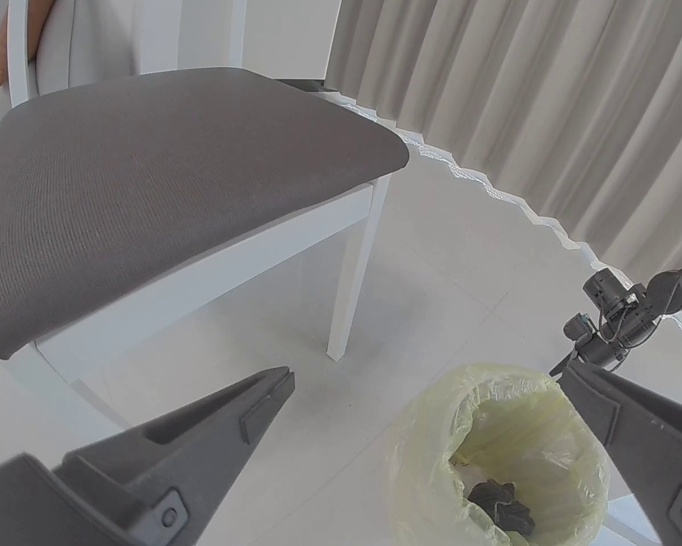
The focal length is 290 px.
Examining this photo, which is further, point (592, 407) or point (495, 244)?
point (495, 244)

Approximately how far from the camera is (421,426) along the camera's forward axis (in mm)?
300

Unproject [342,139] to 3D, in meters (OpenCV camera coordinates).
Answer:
(-0.002, -0.126, 0.262)

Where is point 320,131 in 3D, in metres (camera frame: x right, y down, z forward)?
(-0.025, -0.135, 0.267)

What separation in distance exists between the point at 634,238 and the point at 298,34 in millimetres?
2193

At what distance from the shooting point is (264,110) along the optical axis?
287 mm

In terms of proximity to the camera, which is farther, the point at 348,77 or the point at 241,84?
the point at 348,77

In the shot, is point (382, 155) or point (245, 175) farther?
point (382, 155)

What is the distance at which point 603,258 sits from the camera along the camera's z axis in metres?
0.94

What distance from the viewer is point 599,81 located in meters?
0.69

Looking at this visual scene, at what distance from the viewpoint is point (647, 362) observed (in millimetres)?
611

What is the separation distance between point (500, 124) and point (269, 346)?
133.2 cm

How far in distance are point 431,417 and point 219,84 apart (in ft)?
1.56

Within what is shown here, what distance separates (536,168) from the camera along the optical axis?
109.4 cm

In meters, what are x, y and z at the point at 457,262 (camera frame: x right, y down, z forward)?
(0.356, -0.027, 0.856)

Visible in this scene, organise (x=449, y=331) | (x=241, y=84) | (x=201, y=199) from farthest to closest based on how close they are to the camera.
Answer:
(x=449, y=331), (x=241, y=84), (x=201, y=199)

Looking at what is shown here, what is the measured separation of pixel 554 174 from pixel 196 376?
55.90 inches

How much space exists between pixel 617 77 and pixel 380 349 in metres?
1.29

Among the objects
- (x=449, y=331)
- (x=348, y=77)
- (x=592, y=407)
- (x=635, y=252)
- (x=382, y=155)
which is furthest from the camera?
(x=348, y=77)

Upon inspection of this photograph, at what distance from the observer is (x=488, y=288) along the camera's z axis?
0.80m

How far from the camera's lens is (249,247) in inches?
8.70

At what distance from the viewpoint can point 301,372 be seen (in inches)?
22.58

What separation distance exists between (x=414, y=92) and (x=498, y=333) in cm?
134.1
